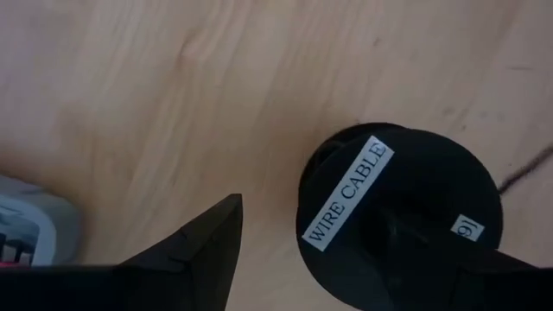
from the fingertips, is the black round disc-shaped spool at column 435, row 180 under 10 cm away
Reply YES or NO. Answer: YES.
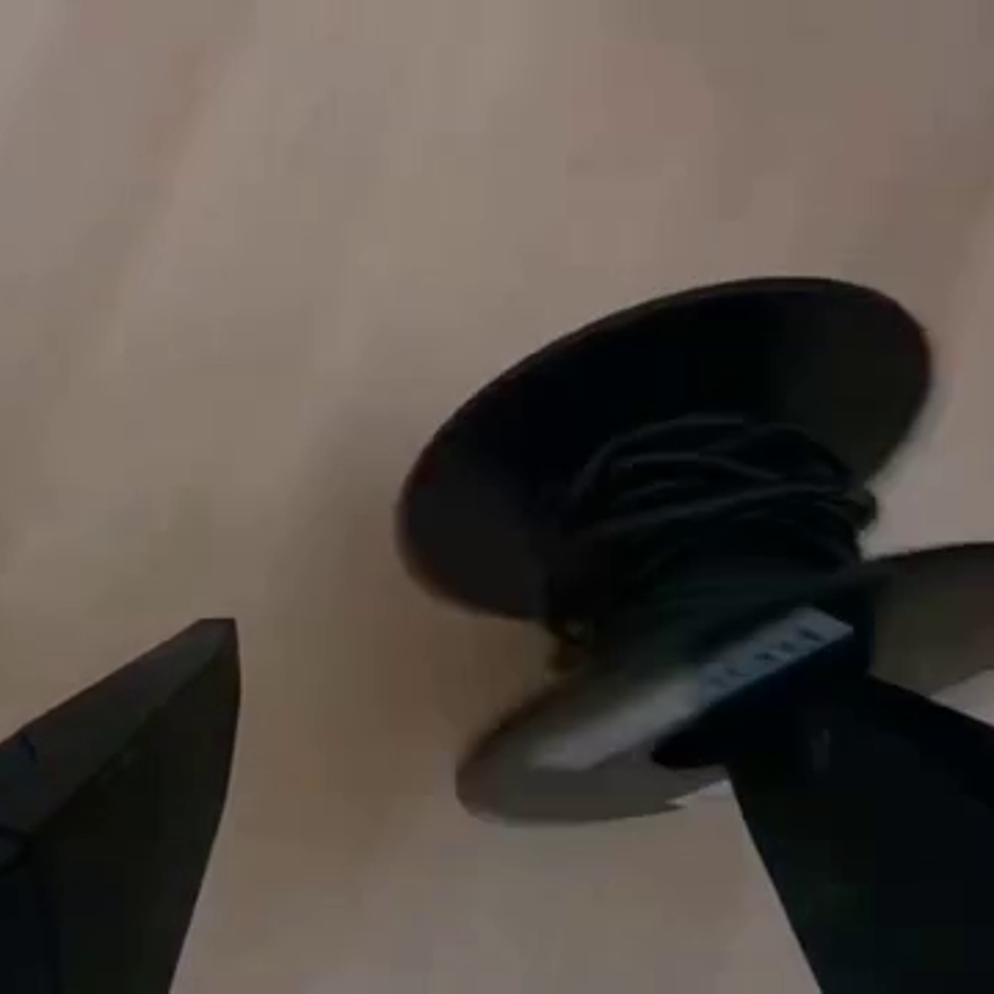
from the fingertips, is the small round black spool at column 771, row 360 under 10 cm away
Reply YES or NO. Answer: YES.
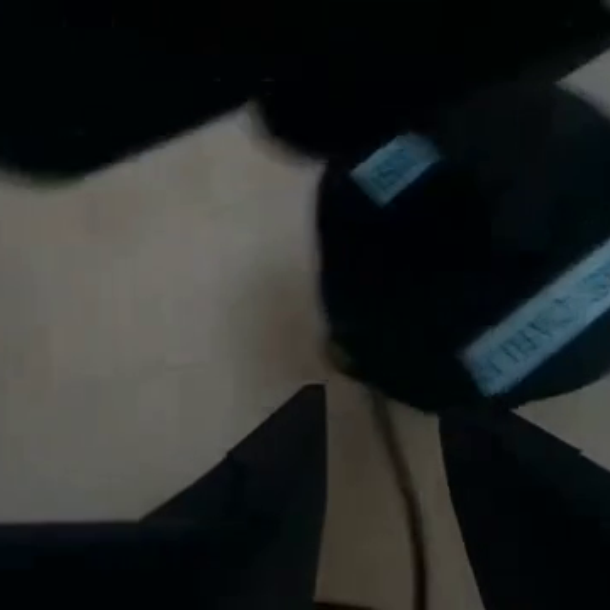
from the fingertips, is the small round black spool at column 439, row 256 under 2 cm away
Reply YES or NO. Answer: NO.
